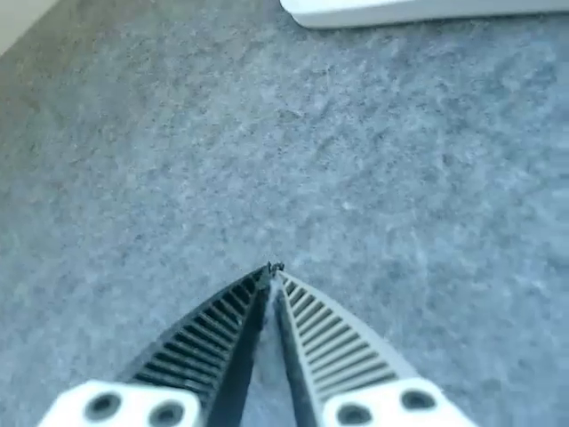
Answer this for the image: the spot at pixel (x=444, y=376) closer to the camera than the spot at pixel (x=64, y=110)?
Yes
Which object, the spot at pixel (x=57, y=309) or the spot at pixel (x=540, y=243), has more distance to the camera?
The spot at pixel (x=57, y=309)
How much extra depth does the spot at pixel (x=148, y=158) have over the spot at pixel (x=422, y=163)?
7.4cm
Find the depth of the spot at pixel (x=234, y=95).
22.3cm
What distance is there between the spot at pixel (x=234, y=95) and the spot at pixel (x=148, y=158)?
6.4cm
